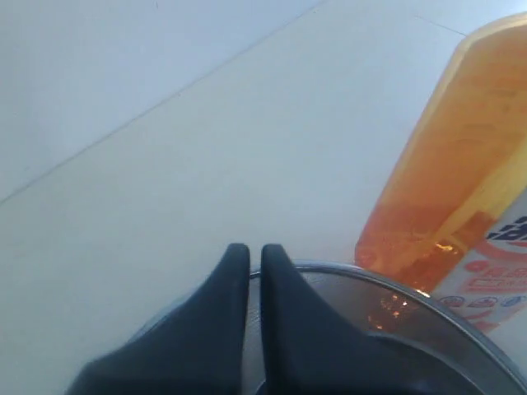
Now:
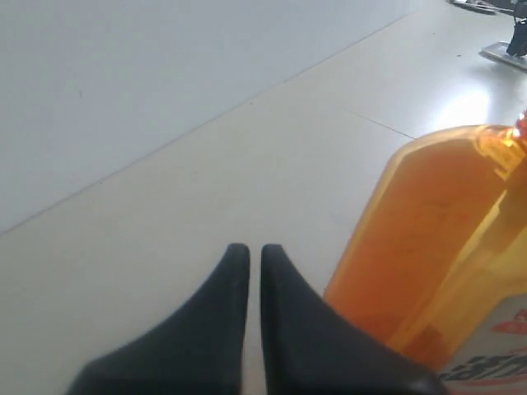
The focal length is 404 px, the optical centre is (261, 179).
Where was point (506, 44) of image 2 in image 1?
out of view
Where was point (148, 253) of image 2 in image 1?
[221, 153]
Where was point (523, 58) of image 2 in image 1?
out of view
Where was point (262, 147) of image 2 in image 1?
[324, 56]
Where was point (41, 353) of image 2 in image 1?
[141, 229]
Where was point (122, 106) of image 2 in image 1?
[190, 15]
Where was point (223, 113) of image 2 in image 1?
[285, 21]
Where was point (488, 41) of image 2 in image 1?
out of view
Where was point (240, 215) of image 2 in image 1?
[303, 121]
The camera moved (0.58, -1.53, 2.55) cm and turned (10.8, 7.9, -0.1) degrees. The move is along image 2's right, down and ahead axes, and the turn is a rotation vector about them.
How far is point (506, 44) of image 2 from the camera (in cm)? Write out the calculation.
Same point in image 1: out of view, so can't triangulate
Estimated depth: about 109.8 cm
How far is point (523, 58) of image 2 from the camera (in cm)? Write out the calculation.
Same point in image 1: out of view, so can't triangulate
Estimated depth: about 102.3 cm
